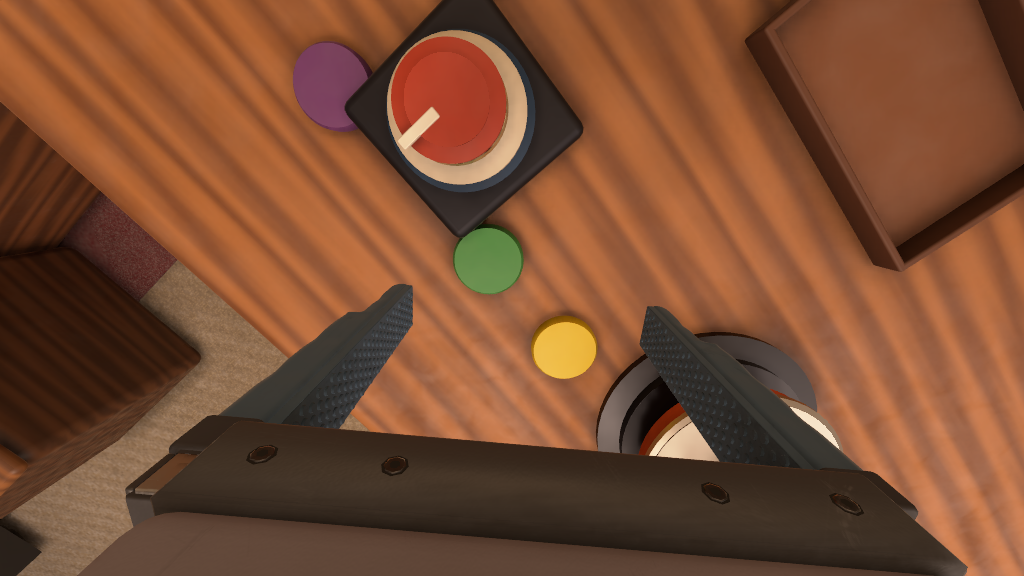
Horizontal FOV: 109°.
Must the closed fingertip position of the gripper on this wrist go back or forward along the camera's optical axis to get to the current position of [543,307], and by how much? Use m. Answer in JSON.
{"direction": "forward", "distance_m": 0.126}

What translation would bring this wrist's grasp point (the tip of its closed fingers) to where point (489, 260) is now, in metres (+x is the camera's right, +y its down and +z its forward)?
(-0.028, -0.038, 0.102)

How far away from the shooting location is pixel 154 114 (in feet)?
0.953

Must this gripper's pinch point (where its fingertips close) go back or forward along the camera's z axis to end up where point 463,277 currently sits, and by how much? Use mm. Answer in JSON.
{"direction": "forward", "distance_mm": 107}

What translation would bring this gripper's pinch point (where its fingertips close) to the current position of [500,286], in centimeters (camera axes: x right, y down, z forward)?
(-1.9, -1.7, 10.9)

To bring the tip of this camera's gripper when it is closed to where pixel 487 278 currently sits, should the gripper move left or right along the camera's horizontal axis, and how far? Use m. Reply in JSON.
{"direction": "left", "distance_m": 0.030}

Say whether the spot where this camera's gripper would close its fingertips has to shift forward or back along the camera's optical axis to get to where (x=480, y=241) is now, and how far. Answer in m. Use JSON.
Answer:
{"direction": "forward", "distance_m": 0.098}

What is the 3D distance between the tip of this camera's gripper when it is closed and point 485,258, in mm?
113

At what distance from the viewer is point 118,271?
1099 millimetres

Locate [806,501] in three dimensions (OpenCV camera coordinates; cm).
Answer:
(5.4, 3.9, 6.8)

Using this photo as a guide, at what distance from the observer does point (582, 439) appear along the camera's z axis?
37.5 cm

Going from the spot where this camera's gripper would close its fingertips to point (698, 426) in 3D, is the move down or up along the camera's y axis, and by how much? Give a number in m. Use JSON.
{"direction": "down", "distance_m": 0.037}

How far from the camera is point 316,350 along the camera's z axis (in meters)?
0.125

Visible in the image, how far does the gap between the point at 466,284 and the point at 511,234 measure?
0.188ft

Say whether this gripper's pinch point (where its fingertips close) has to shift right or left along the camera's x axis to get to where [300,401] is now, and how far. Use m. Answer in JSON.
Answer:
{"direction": "left", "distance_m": 0.066}

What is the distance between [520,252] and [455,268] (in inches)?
2.22

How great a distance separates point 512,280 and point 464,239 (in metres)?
0.053

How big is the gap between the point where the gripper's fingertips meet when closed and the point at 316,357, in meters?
0.113

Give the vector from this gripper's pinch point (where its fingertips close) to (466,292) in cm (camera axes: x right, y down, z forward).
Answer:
(-5.0, -1.1, 12.3)

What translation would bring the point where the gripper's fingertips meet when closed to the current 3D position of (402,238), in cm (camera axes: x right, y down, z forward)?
(-10.3, -5.8, 10.9)
